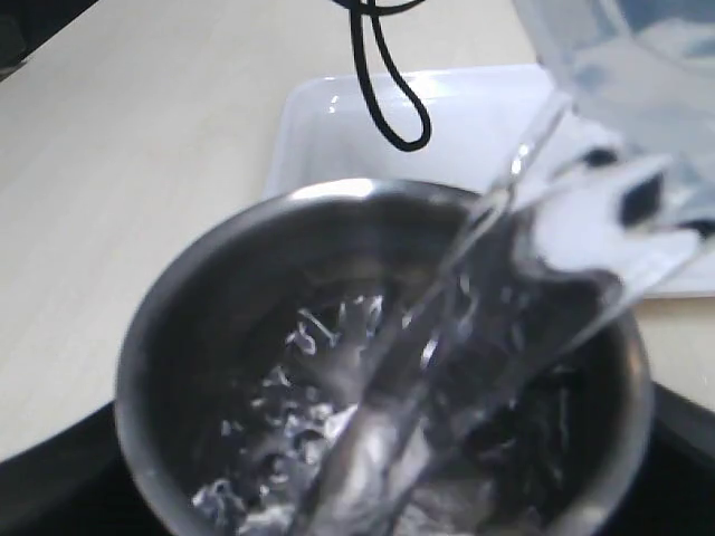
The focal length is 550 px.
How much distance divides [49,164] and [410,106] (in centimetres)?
20.2

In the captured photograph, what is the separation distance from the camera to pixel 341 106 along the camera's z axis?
329 mm

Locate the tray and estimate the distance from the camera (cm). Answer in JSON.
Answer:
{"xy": [447, 124], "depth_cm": 31.0}

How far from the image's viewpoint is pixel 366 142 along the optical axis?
0.985 ft

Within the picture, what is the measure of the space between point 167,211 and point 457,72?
0.19m

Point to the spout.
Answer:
(626,223)

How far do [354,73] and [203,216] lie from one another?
172 mm

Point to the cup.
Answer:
(191, 324)

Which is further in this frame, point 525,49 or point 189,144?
point 525,49

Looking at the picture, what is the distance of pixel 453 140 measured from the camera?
0.978 feet

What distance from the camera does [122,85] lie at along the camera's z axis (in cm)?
37.6

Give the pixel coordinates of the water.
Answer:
(369, 448)

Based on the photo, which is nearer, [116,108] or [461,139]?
[461,139]

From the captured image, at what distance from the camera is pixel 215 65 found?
39.7cm

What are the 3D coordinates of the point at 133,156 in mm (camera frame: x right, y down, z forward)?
(-121, -48, 301)

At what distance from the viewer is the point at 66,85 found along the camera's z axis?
38.0 cm

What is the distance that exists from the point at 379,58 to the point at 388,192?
31.8 cm

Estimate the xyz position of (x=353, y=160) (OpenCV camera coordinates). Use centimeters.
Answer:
(-0.1, -4.4, 28.7)

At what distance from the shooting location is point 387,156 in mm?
288

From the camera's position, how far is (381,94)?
334 mm

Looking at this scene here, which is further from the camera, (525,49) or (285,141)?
(525,49)
